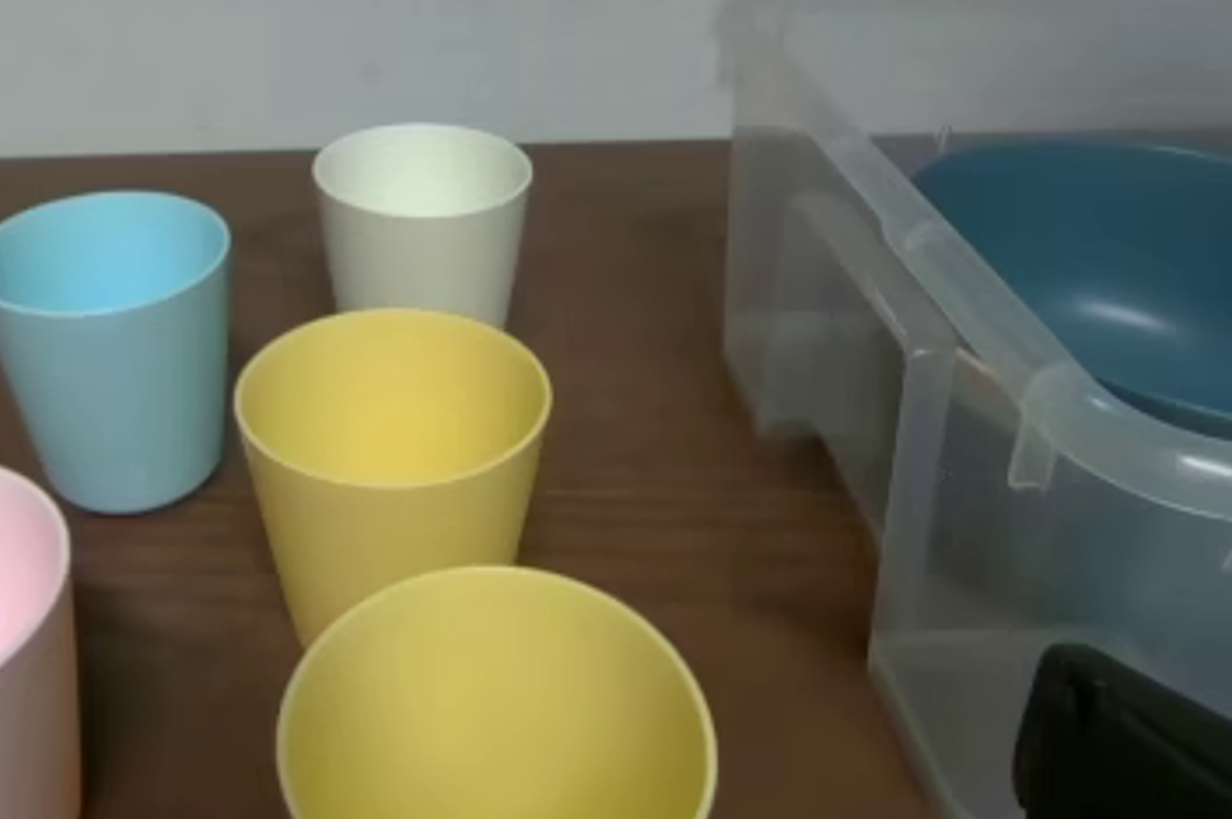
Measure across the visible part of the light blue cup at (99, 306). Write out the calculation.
Physical span ≈ 9.9 cm
Edges: (99, 194), (99, 509)
Span in the image = 509 − 194 = 315 px
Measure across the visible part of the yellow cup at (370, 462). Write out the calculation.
Physical span ≈ 7.2 cm
Edges: (262, 496), (546, 409)
Span in the image = √((546 − 262)² + (496 − 409)²) = 297 px
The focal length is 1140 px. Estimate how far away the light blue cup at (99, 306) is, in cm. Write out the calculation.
Depth = focal length × physical span ÷ span in the image = 1140 × 9.9 ÷ 315 = 35.8 cm
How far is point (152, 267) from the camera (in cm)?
36.4
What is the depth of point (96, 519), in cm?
35.9
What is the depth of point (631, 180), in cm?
57.9
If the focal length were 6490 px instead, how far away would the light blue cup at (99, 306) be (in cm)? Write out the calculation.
Depth = focal length × physical span ÷ span in the image = 6490 × 9.9 ÷ 315 = 204.0 cm
